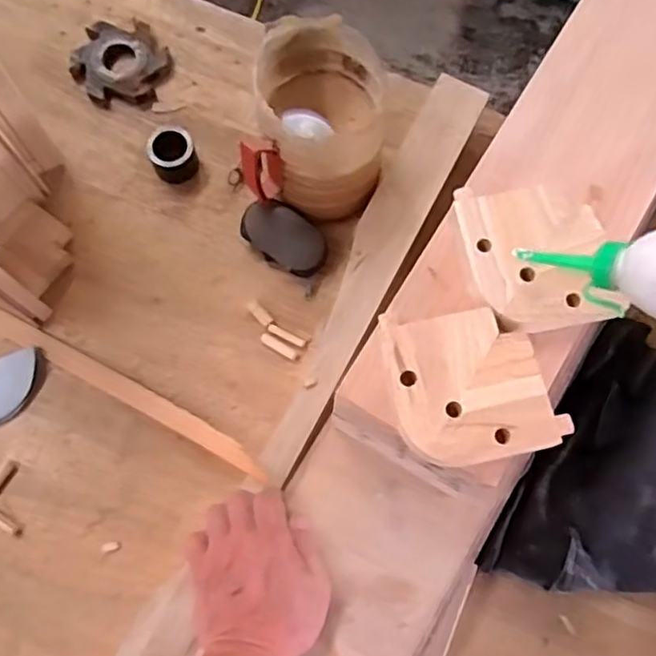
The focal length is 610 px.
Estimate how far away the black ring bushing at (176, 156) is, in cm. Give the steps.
Edges: (172, 127), (172, 185)
Actual size: about 6.1 cm
Size in the image = 185 - 127 = 58 px
Depth = focal length * actual size / size in the image = 610 * 6.1 / 58 = 64.2 cm
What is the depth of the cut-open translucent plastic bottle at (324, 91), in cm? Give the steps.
Edges: (321, 16), (321, 221)
Actual size: about 19.5 cm
Size in the image = 221 - 16 = 205 px
Depth = focal length * actual size / size in the image = 610 * 19.5 / 205 = 58.0 cm
